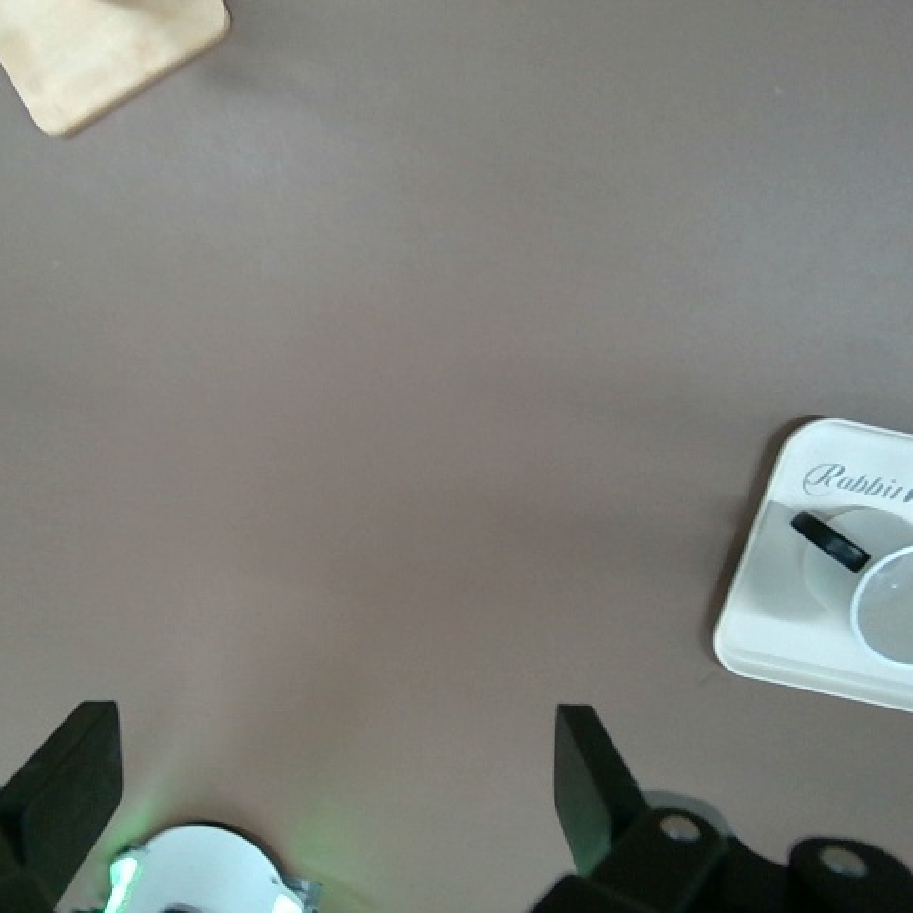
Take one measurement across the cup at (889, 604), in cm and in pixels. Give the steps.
Physical size ≈ 10.6 cm
Opposite edges: (889, 512), (889, 660)
Size in the image = 660 - 512 = 148 px
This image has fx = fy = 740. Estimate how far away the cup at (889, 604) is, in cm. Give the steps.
Depth = focal length · physical size / size in the image = 740 · 10.6 / 148 = 53.0 cm
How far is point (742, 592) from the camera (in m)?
0.591
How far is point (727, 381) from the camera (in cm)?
55.1
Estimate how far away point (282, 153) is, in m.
0.531
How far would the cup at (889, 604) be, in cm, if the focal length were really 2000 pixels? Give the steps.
Depth = focal length · physical size / size in the image = 2000 · 10.6 / 148 = 143.2 cm
